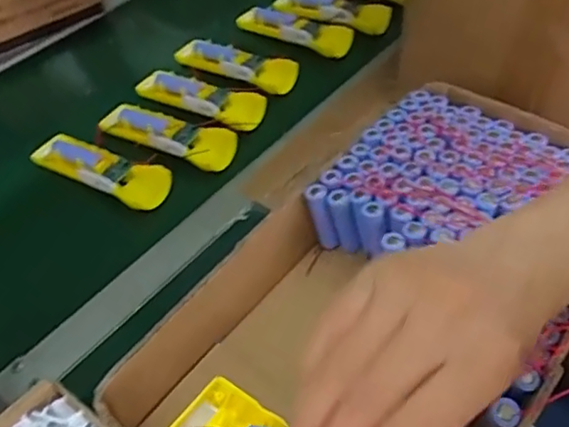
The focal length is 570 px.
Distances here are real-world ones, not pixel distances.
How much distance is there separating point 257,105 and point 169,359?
333 mm

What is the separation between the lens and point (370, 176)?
482 mm

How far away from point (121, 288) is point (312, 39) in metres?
0.383

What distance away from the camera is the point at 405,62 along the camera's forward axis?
623 millimetres

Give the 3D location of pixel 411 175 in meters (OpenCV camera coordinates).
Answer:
(0.107, -0.032, 0.479)

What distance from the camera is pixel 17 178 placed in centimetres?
84.1

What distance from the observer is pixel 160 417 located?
42.9 centimetres

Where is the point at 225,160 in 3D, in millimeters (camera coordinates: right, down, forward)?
(-61, -56, 597)

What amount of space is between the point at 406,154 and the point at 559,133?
133mm

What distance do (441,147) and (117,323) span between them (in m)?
0.317

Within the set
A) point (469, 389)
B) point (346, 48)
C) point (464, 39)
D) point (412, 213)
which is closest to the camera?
point (469, 389)

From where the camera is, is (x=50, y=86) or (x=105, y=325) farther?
(x=50, y=86)

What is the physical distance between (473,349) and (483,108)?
37.1cm

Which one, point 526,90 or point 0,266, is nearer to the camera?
point 526,90

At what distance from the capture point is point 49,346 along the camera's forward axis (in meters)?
0.474

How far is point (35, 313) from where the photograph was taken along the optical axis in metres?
0.859

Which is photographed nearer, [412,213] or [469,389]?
[469,389]

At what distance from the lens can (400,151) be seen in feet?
1.624

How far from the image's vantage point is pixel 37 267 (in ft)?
2.827

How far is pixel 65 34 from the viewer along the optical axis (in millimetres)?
787

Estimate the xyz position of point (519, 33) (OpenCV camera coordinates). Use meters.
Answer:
(0.216, -0.166, 0.524)

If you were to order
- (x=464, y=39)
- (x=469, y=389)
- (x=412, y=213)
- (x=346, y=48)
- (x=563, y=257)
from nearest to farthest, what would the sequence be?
(x=469, y=389) < (x=563, y=257) < (x=412, y=213) < (x=464, y=39) < (x=346, y=48)

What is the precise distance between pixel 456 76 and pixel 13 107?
23.97 inches
